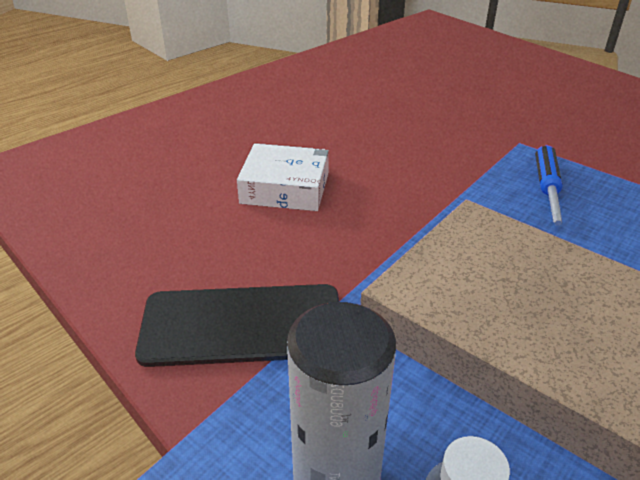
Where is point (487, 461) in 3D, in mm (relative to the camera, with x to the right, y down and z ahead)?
(79, 104, 287)

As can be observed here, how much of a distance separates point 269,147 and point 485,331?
0.316 metres

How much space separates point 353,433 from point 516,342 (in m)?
0.166

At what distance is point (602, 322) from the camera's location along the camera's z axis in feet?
1.421

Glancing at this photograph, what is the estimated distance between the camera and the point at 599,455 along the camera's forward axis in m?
0.381

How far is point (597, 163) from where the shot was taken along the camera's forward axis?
67.4 cm

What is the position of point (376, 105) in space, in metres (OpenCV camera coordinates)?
(0.072, -0.172, 0.781)

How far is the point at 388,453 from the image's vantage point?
15.57 inches

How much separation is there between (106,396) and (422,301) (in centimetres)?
121.3

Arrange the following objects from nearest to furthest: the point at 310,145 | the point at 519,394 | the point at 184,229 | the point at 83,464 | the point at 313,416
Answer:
the point at 313,416 → the point at 519,394 → the point at 184,229 → the point at 310,145 → the point at 83,464

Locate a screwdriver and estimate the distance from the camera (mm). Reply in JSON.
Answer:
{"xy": [550, 178], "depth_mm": 612}

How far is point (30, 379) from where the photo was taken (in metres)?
1.499

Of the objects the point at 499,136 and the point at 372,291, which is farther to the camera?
the point at 499,136

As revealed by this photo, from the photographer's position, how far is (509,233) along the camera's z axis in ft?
1.680

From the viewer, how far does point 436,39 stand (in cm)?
95.9

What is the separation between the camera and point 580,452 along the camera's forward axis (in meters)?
0.390

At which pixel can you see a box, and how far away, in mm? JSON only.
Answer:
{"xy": [283, 177], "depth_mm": 596}

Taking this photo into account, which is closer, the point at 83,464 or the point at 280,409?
the point at 280,409

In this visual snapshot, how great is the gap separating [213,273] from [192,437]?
162 millimetres
